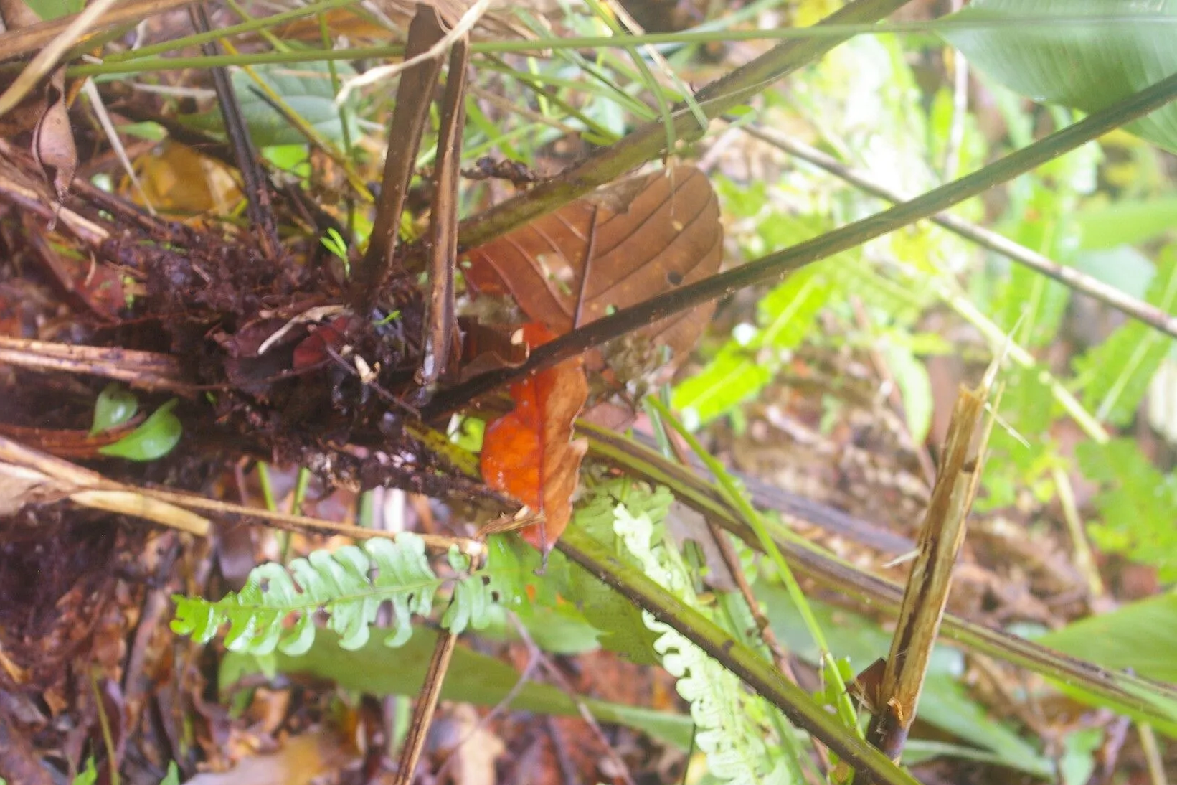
> How far into the scene is the green fern frond at pixel column 726, row 718, counting from the camera in centimetres? A rough figure will do. Just the number.
30
> How far into the scene is the fibrous plant material at pixel column 911, row 641, counting from the camera in centimetres? A rough figure will do. Just the number.
28
> How far into the scene is point column 1041, row 32, counting from the camera in centimetres? A rough figure will do. Just the number.
25
> How far into the scene is the fern leaflet at pixel column 336, row 597, counting from the camera in centimetres? A rough figure will do. Just the number.
28
> How far into the scene is point column 965, row 442, counting from the camera in centimetres? A rough figure will do. Just the number.
27
> How far into the scene is point column 101, row 538, counting from the camera in centimetres? A rough figure will do. Just the number.
35
> i need the depth for point column 368, row 335
(Unit: centimetres) A rough figure will do. Just the number.
29
> In three-dimensional space, how far apart are the green fern frond at pixel column 726, row 718 and the fern leaflet at pixel column 336, row 597 in centimetres? A rough figure will do. Just the number.
12
